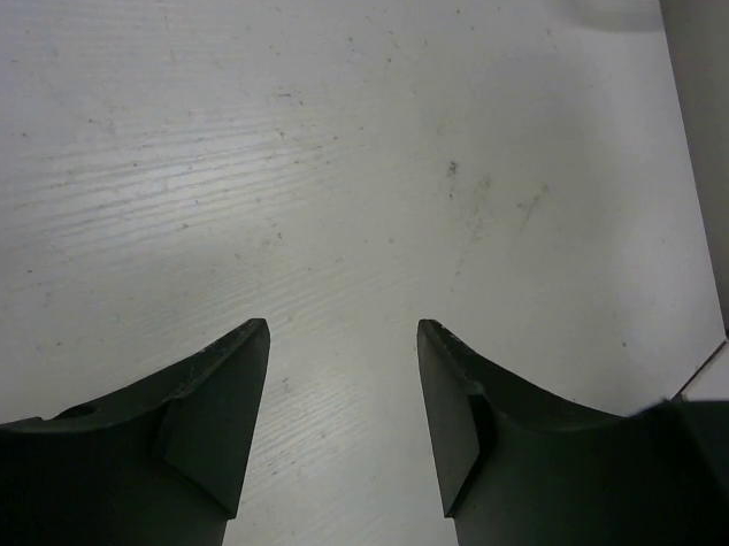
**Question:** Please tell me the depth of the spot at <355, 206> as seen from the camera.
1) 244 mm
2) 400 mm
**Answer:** 1

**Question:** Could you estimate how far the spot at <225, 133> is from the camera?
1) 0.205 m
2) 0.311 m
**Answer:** 1

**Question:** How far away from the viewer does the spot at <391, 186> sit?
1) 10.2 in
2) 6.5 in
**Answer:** 1

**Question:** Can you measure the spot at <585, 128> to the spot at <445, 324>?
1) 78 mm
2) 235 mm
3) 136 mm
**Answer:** 2

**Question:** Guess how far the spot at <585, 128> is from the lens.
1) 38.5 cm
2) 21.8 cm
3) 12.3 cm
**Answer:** 1

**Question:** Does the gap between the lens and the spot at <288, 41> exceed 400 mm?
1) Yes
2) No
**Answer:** 2

